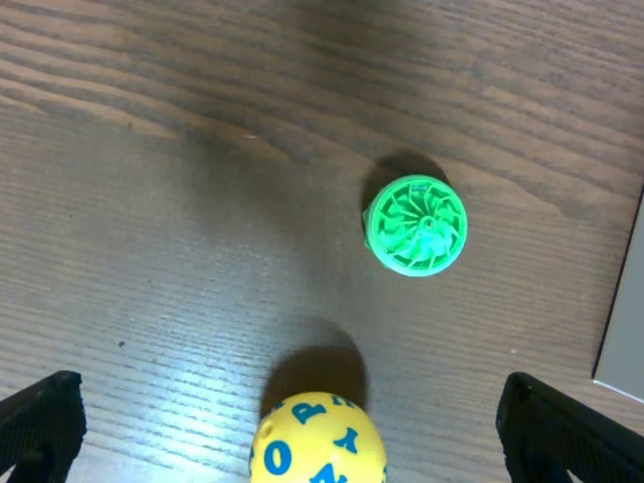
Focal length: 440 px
**Question:** Tell me how far into the scene the green round toy @ 419,224 sits, measured from the camera. (Unit: centimetres) A rough figure will do.
**Answer:** The depth is 23 cm.

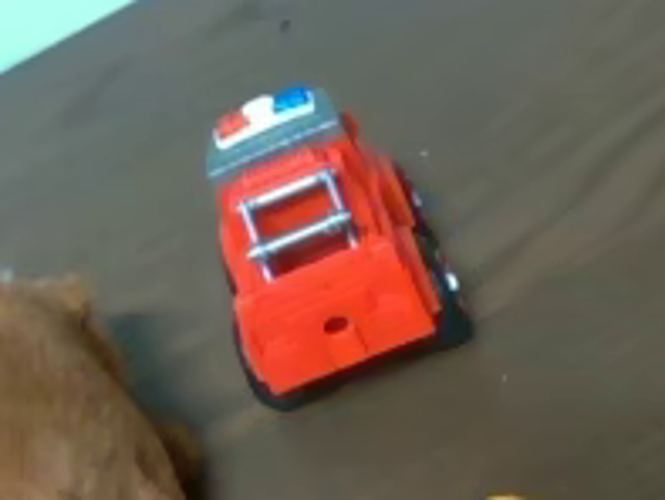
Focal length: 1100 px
**Question:** Tell me how far into the scene pixel 268,376 sits, measured from the camera. (Unit: centimetres) A rough figure will do.
**Answer:** The depth is 30 cm.

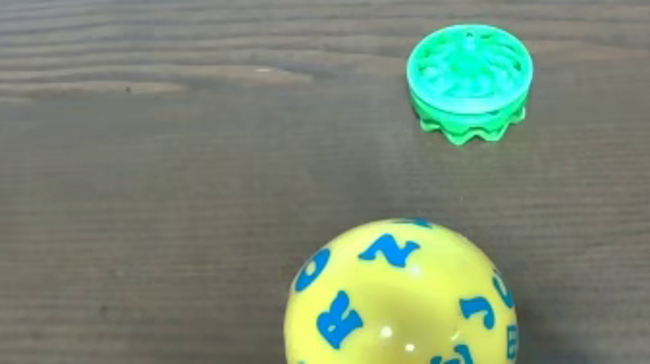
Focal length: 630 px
**Question:** Tell me how far into the scene pixel 211,130 sits, measured from the camera. (Unit: centimetres) A rough figure will do.
**Answer:** The depth is 29 cm.

